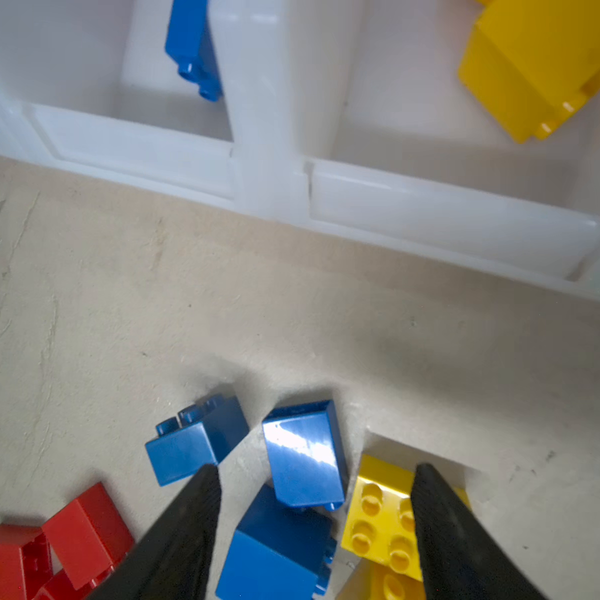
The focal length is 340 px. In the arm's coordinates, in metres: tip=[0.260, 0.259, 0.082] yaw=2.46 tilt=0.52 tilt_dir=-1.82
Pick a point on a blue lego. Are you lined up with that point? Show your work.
Blue lego: pixel (303, 438)
Going straight down, the gripper lands at: (347, 407)
Offset right in the image ≈ -0.018 m
Offset up in the image ≈ -0.009 m
Image right, in the arm's axes = (cos(yaw), sin(yaw)) = (cos(2.46), sin(2.46)) = (-0.777, 0.630)
Image up, in the arm's axes = (-sin(yaw), cos(yaw)) = (-0.630, -0.777)
Move = offset right * image right + offset up * image up = -0.018 * (-0.777, 0.630) + (-0.009) * (-0.630, -0.777) = (0.020, -0.004) m
Goal = tip + move = (0.260, 0.259) + (0.020, -0.004) = (0.280, 0.255) m
Distance to move = sqrt(0.020^2 + (-0.004)^2) = 0.02040 m
Lined up (within 0.02 m)? 0.02040 >= 0.02, so no
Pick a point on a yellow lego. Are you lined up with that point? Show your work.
Yellow lego: pixel (380, 523)
Going straight down, the gripper lands at: (347, 407)
Offset right in the image ≈ 0.016 m
Offset up in the image ≈ -0.040 m
Image right, in the arm's axes = (cos(yaw), sin(yaw)) = (cos(2.46), sin(2.46)) = (-0.777, 0.630)
Image up, in the arm's axes = (-sin(yaw), cos(yaw)) = (-0.630, -0.777)
Move = offset right * image right + offset up * image up = 0.016 * (-0.777, 0.630) + (-0.040) * (-0.630, -0.777) = (0.013, 0.041) m
Goal = tip + move = (0.260, 0.259) + (0.013, 0.041) = (0.273, 0.300) m
Distance to move = sqrt(0.013^2 + 0.041^2) = 0.043 m
Lined up (within 0.02 m)? 0.043 >= 0.02, so no
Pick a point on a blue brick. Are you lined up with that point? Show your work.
Blue brick: pixel (200, 436)
Going straight down, the gripper lands at: (347, 407)
Offset right in the image ≈ -0.060 m
Offset up in the image ≈ -0.007 m
Image right, in the arm's axes = (cos(yaw), sin(yaw)) = (cos(2.46), sin(2.46)) = (-0.777, 0.630)
Image up, in the arm's axes = (-sin(yaw), cos(yaw)) = (-0.630, -0.777)
Move = offset right * image right + offset up * image up = -0.060 * (-0.777, 0.630) + (-0.007) * (-0.630, -0.777) = (0.051, -0.032) m
Goal = tip + move = (0.260, 0.259) + (0.051, -0.032) = (0.311, 0.227) m
Distance to move = sqrt(0.051^2 + (-0.032)^2) = 0.060 m
Lined up (within 0.02 m)? 0.060 >= 0.02, so no
